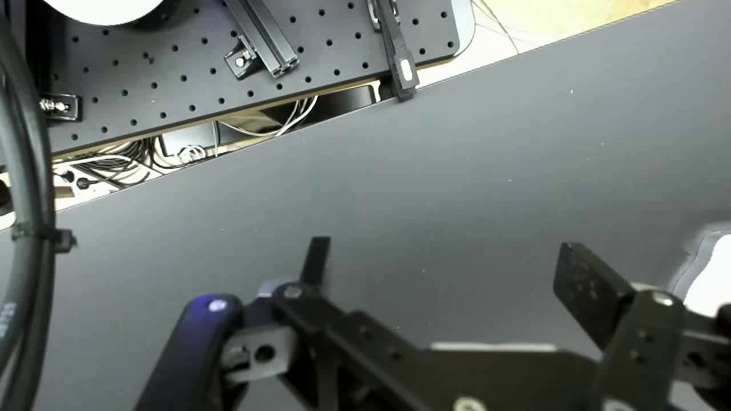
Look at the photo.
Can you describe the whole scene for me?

The view looks down past a dark gripper at a mostly empty, flat surface. Beyond it, at the top left, is a board with rows of holes and some hardware on it, with loose wires showing below its edge. Thick cables run down the left side, and part of a white object shows at the right edge.

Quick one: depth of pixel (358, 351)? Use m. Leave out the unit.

0.086

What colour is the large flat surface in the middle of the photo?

The large flat surface is dark grey.

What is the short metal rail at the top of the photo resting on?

A board full of holes

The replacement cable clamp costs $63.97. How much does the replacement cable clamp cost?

$63.97

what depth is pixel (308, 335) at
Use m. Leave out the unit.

0.098

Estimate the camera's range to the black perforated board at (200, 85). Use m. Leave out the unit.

0.433

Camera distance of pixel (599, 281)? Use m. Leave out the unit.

0.132

